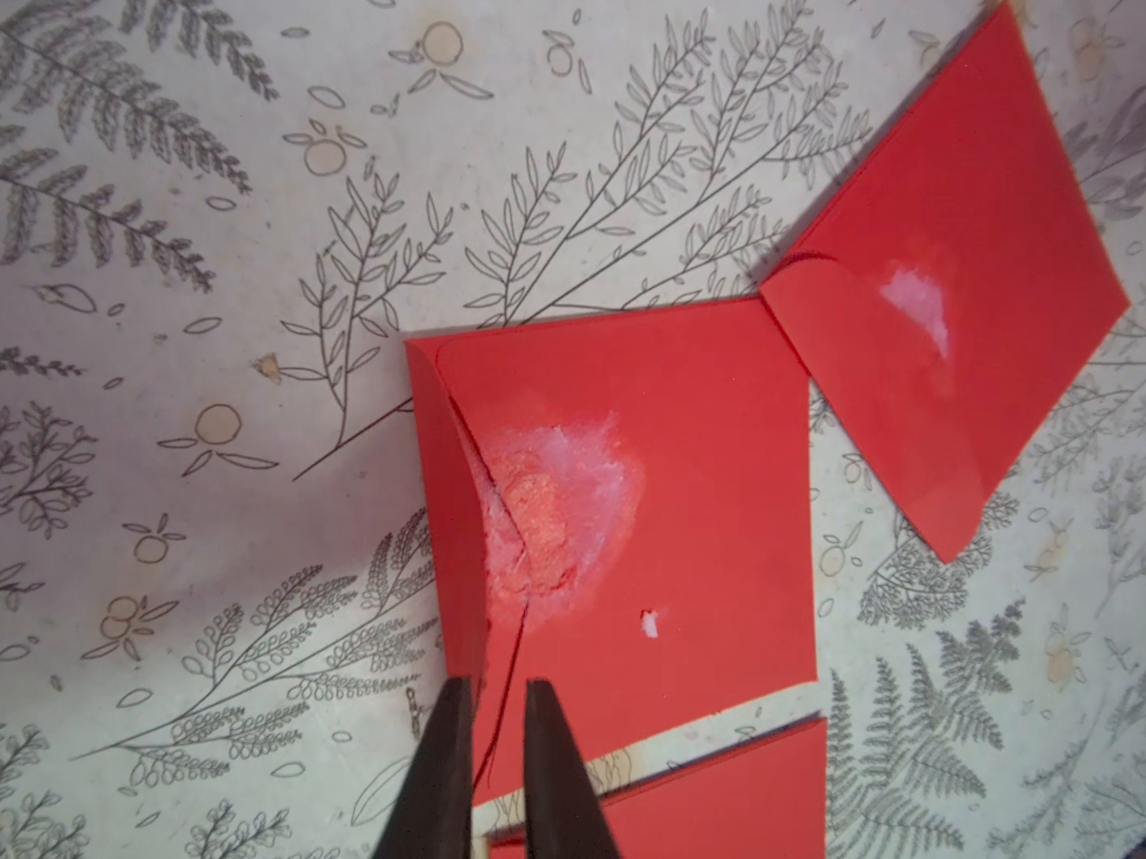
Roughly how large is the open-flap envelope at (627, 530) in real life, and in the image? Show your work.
Physical size ~ 10.7 cm
Edges: (601, 317), (653, 734)
Apparent size = sqrt((653 - 601)**2 + (734 - 317)**2) = 420 px
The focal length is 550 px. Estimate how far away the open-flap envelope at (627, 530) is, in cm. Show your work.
Depth = focal length * physical size / apparent size = 550 * 10.7 / 420 = 14.0 cm
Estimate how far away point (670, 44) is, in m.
0.128
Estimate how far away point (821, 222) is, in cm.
14.5
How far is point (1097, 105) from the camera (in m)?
0.168
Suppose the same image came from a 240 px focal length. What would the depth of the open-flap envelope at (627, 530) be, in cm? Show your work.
Depth = focal length * physical size / apparent size = 240 * 10.7 / 420 = 6.1 cm
